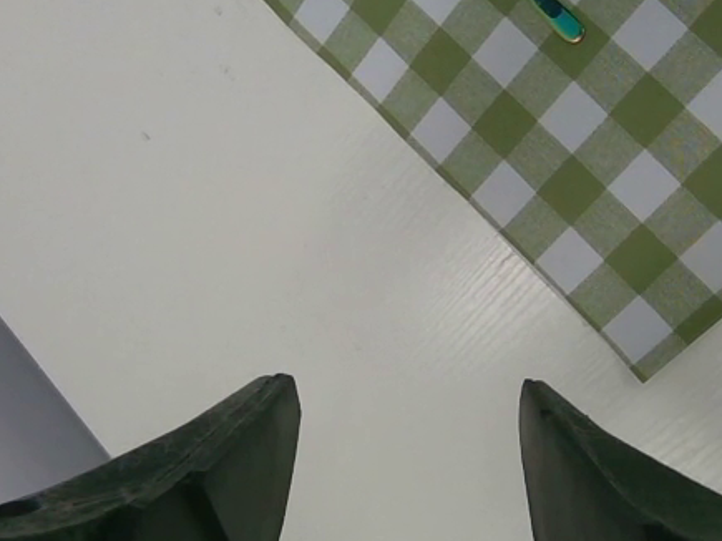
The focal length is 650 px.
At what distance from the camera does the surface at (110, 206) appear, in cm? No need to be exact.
45cm
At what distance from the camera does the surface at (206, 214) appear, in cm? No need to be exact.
42cm
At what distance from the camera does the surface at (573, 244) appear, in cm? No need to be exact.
32cm
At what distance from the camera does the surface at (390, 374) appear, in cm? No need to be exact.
37cm
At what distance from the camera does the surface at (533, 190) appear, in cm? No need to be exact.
33cm
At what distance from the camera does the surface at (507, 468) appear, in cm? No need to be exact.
34cm
